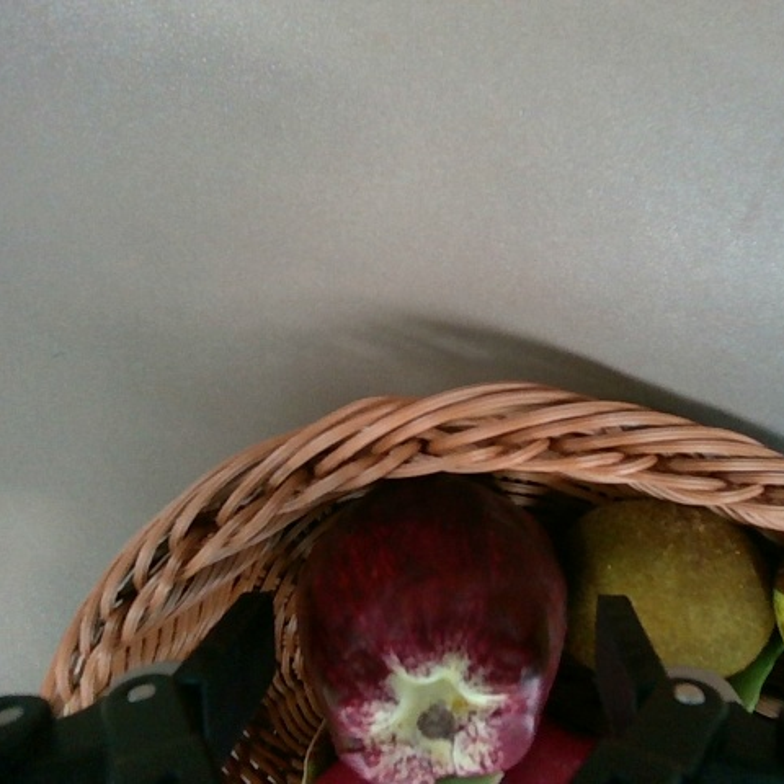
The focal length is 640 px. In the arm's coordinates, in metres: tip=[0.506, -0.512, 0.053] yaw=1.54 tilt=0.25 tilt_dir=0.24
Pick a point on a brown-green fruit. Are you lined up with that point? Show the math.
Brown-green fruit: pixel (673, 572)
Spot straight below the gripper: (434, 638)
Error right in the image ≈ 0.067 m
Error up in the image ≈ 0.008 m
Image right, in the arm's axes = (cos(yaw), sin(yaw)) = (cos(1.54), sin(1.54)) = (0.031, 1.000)
Image up, in the arm's axes = (-sin(yaw), cos(yaw)) = (-1.000, 0.031)
Move = error right × image right + error up × image up = 0.067 × (0.031, 1.000) + 0.008 × (-1.000, 0.031) = (-0.006, 0.067) m
Goal = tip + move = (0.506, -0.512) + (-0.006, 0.067) = (0.500, -0.445) m
Distance to move = √((-0.006)² + 0.067²) = 0.067 m
Lined up (within 0.02 m)? 0.067 ≥ 0.02, so no
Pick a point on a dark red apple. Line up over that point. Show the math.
Dark red apple: pixel (428, 613)
Spot straight below the gripper: (434, 638)
Error right in the image ≈ -0.001 m
Error up in the image ≈ 0.025 m
Image right, in the arm's axes = (cos(yaw), sin(yaw)) = (cos(1.54), sin(1.54)) = (0.031, 1.000)
Image up, in the arm's axes = (-sin(yaw), cos(yaw)) = (-1.000, 0.031)
Move = error right × image right + error up × image up = -0.001 × (0.031, 1.000) + 0.025 × (-1.000, 0.031) = (-0.025, 0.000) m
Goal = tip + move = (0.506, -0.512) + (-0.025, 0.000) = (0.481, -0.512) m
Distance to move = √((-0.025)² + 0.000²) = 0.025 m
Lined up before moving (within 0.02 m)? 0.025 ≥ 0.02, so no
